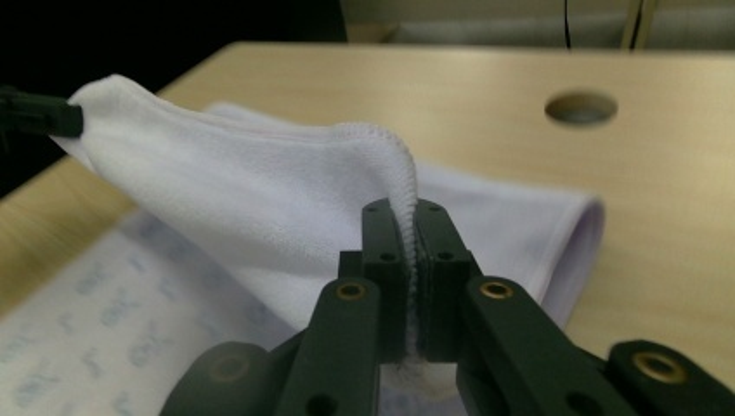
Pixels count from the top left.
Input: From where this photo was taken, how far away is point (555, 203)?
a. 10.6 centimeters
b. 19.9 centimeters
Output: b. 19.9 centimeters
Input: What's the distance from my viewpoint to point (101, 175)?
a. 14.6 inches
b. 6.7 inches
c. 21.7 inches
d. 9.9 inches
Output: d. 9.9 inches
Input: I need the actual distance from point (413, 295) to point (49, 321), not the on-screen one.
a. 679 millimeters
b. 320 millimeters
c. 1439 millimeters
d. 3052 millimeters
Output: b. 320 millimeters
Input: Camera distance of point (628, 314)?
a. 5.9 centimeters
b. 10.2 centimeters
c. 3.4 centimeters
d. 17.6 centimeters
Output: d. 17.6 centimeters
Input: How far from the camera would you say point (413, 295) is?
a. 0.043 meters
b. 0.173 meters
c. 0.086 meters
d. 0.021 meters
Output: c. 0.086 meters
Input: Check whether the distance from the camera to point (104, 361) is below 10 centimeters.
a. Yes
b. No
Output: b. No
